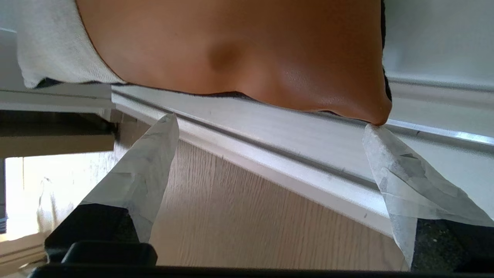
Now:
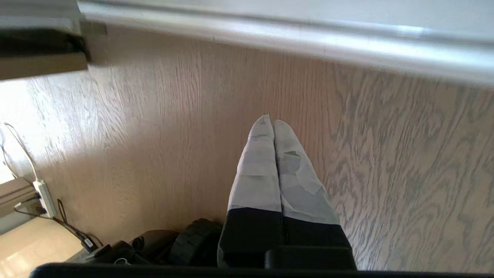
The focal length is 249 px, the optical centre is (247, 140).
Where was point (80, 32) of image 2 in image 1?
[109, 118]
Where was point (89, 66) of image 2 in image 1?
[116, 147]
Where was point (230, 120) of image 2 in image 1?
[237, 248]
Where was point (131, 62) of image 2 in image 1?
hidden
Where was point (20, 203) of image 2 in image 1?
[27, 264]
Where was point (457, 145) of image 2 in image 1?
out of view
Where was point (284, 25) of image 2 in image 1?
[308, 167]
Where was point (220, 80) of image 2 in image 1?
[232, 196]
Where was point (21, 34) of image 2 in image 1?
[64, 113]
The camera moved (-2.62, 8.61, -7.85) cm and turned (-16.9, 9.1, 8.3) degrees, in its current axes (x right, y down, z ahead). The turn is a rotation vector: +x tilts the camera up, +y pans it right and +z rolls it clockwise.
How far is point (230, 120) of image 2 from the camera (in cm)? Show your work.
Match in image 1: (237, 248)
Lens distortion: small
Without the rotation = (237, 248) rotated by (16.9, -9.1, -8.3) degrees = (209, 173)
Parallax in y = 173 - 120 = 53 px
Pixels from centre = 173 - 140 = 33 px
Depth = (focal length * move down - pixels from centre * move ahead) / parallax = (249 * 8.61 - 33 * (-7.85)) / 53 = (2143.89 - (-259.05)) / 53 = 2402.94 / 53 = 45.3 cm
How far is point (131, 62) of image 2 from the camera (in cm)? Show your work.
Match in image 1: hidden, so can't triangulate
Depth: about 54.0 cm
